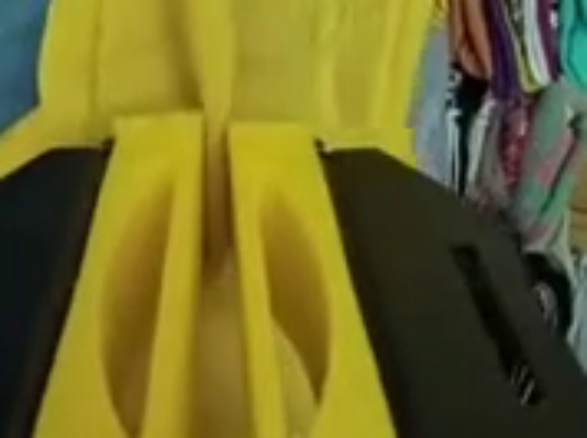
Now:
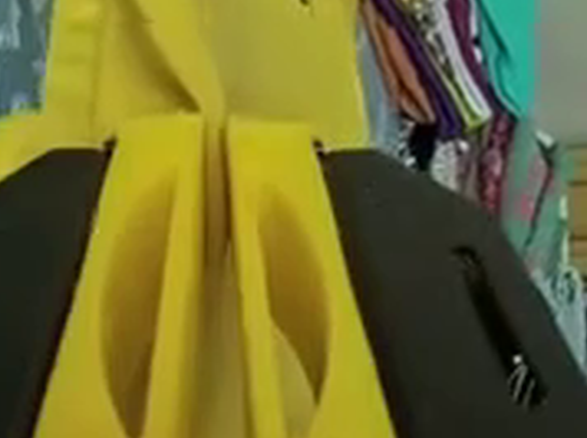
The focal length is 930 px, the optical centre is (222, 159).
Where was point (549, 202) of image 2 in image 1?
[564, 176]
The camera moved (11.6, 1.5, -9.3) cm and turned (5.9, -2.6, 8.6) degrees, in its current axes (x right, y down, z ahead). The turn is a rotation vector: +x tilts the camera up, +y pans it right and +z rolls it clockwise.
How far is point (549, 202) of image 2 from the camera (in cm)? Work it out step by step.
In image 1: (564, 176)
Lens distortion: too large to triangulate
Depth by eye ≈ 188.8 cm
